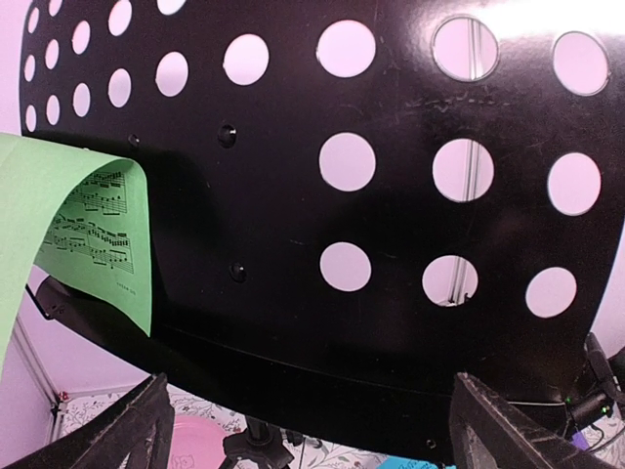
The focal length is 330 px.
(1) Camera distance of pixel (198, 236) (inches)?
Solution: 6.3 inches
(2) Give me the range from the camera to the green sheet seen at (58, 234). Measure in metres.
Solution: 0.215 metres
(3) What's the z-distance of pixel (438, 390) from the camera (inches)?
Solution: 5.4 inches
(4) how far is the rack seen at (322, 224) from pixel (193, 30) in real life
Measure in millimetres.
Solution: 106 millimetres
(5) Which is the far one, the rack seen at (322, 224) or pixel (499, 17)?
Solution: the rack seen at (322, 224)
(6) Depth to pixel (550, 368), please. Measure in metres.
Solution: 0.112 metres
